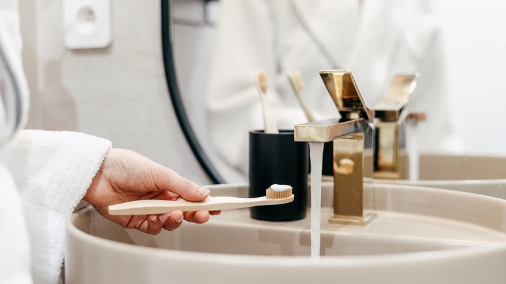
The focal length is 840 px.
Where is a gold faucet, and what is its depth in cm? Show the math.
Location: (346, 148)
Edges: (335, 70), (356, 223)
Span in pixels = √((356 − 335)² + (223 − 70)²) = 154 px
Actual span ≈ 17.5 cm
Depth = focal length × actual span ÷ span in pixels = 840 × 17.5 ÷ 154 = 95.5 cm
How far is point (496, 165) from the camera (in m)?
1.04
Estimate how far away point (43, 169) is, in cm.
87.5
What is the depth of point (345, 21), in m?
1.12
